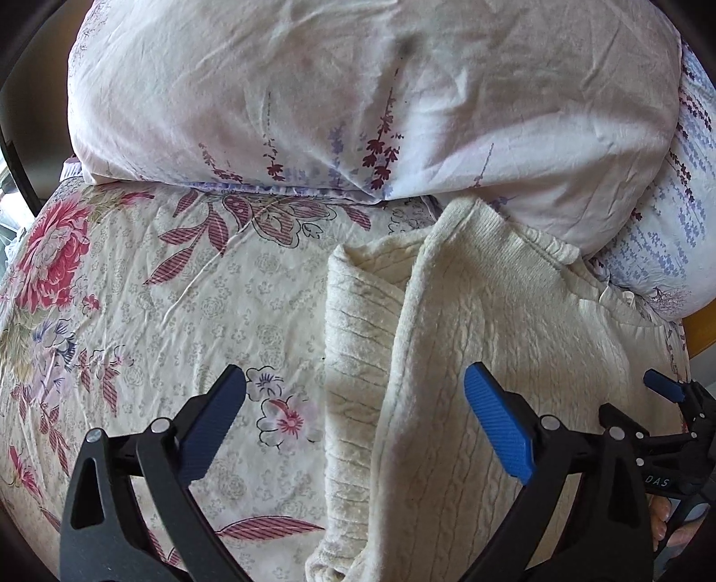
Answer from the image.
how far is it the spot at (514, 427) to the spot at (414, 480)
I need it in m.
About 0.055 m.
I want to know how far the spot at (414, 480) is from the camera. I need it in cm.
Somewhere near 9.6 cm.
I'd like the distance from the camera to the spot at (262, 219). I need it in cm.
Roughly 16.5 cm from the viewpoint.
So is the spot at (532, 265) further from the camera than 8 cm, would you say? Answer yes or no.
yes
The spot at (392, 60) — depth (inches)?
The camera is 3.4 in from the spot at (392, 60).
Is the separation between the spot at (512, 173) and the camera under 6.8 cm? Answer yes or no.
no
